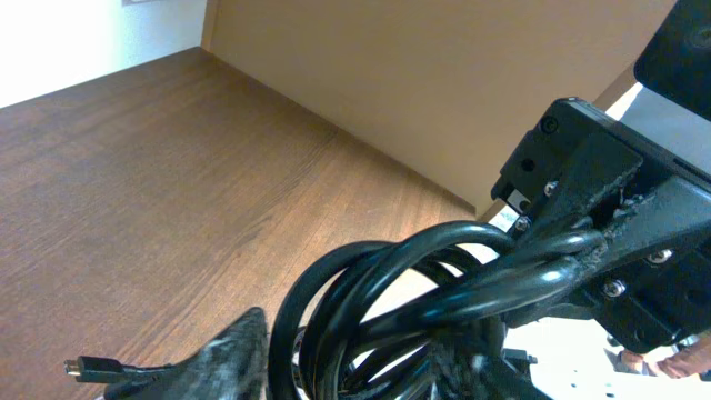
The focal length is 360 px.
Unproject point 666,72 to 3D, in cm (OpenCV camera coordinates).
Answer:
(10.8, -4.4, 12.4)

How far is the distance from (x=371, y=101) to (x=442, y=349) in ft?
2.643

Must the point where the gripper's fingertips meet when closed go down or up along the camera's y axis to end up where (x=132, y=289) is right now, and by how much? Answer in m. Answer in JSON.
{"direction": "down", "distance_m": 0.074}

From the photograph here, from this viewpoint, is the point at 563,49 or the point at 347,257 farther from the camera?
the point at 563,49

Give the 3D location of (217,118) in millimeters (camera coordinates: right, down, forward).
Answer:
(-281, -167, 728)

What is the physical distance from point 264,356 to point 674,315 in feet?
0.521

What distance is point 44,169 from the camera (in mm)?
496

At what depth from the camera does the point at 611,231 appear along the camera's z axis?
0.114 metres

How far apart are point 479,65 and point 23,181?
77.9 centimetres

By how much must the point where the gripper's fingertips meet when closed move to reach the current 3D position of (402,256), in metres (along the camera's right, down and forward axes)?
(0.013, -0.019, 0.001)

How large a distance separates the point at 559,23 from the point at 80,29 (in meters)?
0.827

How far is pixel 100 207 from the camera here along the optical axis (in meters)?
0.490

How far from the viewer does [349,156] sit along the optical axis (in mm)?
827

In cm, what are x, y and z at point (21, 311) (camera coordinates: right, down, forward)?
(-35.0, 11.6, 37.5)

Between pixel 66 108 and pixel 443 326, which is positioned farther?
pixel 66 108

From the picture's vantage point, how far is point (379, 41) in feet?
2.526

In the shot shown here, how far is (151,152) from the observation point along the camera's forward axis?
0.595 metres

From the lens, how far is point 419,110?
819mm

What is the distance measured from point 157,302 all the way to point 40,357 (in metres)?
0.112

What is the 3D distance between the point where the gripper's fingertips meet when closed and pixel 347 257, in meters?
0.019

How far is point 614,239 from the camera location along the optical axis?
4.43 inches

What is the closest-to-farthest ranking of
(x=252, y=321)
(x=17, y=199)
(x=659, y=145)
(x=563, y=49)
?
(x=252, y=321), (x=659, y=145), (x=17, y=199), (x=563, y=49)

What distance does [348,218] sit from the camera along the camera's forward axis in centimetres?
68.0

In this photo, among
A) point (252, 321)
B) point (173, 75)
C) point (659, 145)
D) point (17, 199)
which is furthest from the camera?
point (173, 75)

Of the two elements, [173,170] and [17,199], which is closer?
[17,199]

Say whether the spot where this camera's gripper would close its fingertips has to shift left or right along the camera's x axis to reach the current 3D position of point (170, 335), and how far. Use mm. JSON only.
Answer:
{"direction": "left", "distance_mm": 215}

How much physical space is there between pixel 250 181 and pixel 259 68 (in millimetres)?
386
